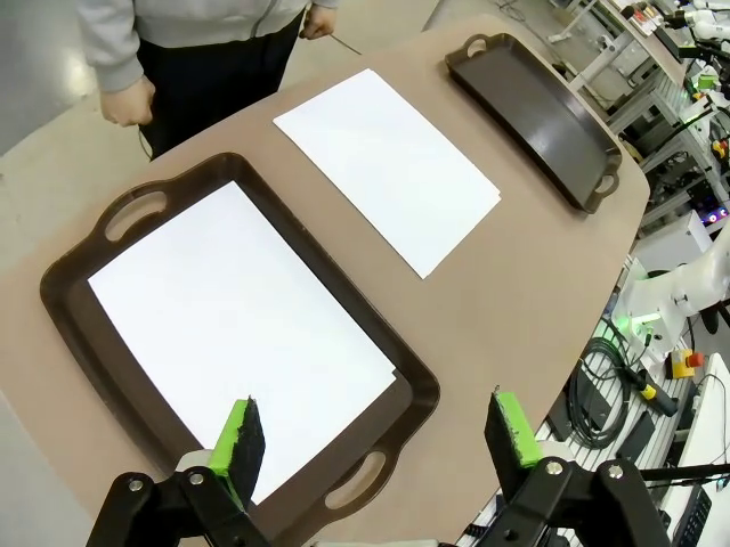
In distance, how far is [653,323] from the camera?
774mm

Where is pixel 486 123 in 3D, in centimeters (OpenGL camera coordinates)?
(21.9, 26.2, -67.2)

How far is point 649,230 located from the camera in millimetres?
2030

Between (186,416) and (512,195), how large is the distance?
1.855ft

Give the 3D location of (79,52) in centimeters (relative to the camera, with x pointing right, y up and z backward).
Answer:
(-137.3, 106.5, -144.9)

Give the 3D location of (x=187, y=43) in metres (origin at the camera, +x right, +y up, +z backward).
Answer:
(-0.266, 0.349, -0.521)

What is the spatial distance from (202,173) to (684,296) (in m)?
0.939

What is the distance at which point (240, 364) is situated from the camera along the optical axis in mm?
413

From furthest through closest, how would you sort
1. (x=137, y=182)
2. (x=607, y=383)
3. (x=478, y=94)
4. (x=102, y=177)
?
(x=102, y=177), (x=607, y=383), (x=478, y=94), (x=137, y=182)

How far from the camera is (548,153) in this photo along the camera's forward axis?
2.293 ft

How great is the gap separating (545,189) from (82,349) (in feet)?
2.385

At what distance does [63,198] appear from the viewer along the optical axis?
1245 mm

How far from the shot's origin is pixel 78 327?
1.193 ft

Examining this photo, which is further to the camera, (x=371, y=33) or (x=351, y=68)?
(x=371, y=33)

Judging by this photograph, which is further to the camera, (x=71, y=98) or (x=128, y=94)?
(x=71, y=98)

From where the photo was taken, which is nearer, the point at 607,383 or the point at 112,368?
the point at 112,368

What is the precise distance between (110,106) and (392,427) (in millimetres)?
603

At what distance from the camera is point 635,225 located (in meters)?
0.745

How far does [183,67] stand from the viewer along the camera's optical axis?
1.853 ft

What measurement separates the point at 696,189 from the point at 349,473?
2352mm

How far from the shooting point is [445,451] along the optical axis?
0.455 meters

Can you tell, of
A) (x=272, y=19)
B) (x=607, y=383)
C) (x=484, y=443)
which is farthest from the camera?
(x=607, y=383)

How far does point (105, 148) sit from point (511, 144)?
58.36 inches
